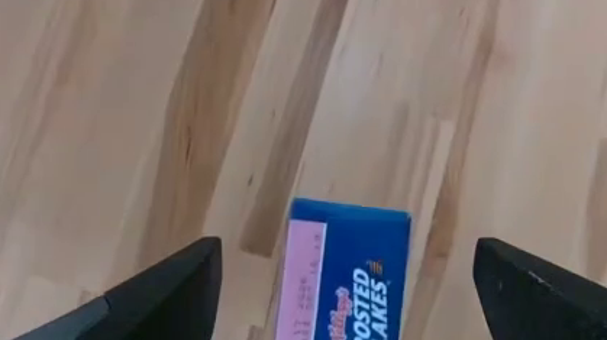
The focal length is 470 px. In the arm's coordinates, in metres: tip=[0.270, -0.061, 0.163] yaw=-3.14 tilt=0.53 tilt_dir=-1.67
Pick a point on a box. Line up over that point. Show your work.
Box: pixel (342, 329)
Where the gripper would land: (333, 261)
Error right in the image ≈ 0.003 m
Error up in the image ≈ -0.023 m
Image right, in the arm's axes = (cos(yaw), sin(yaw)) = (cos(-3.14), sin(-3.14)) = (-1.000, -0.002)
Image up, in the arm's axes = (-sin(yaw), cos(yaw)) = (0.002, -1.000)
Move = error right × image right + error up × image up = 0.003 × (-1.000, -0.002) + (-0.023) × (0.002, -1.000) = (-0.003, 0.023) m
New position = tip + move = (0.270, -0.061) + (-0.003, 0.023) = (0.267, -0.038) m
Distance to move = √((-0.003)² + 0.023²) = 0.023 m
Lined up to begin with (within 0.02 m)? 0.023 ≥ 0.02, so no
